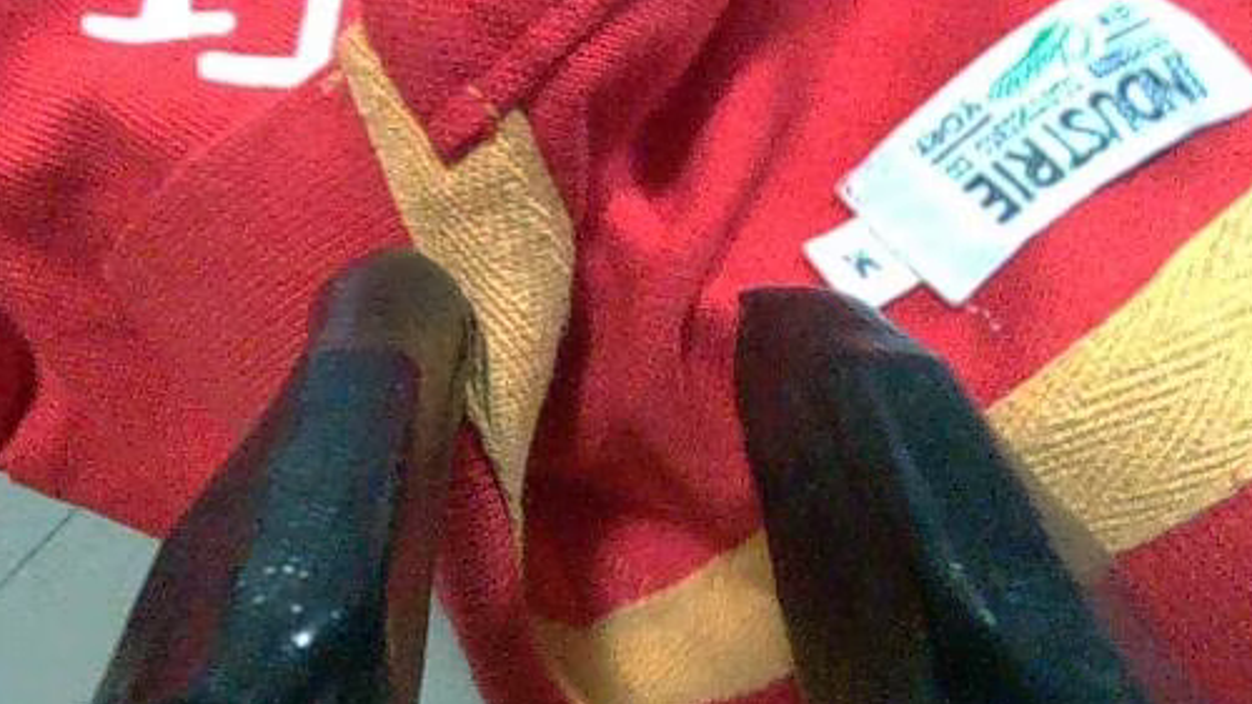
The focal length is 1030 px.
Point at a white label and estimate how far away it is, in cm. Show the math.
Pixel: (1035, 131)
Edges: (881, 238), (1202, 24)
Apparent span = sqrt((1202 - 881)^2 + (238 - 24)^2) = 386 px
Physical span ≈ 4.0 cm
Distance from the camera = focal length * physical span / apparent span = 1030 * 4.0 / 386 = 10.7 cm
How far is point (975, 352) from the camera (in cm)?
10.2
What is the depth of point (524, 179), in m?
0.102
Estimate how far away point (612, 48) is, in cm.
9.6
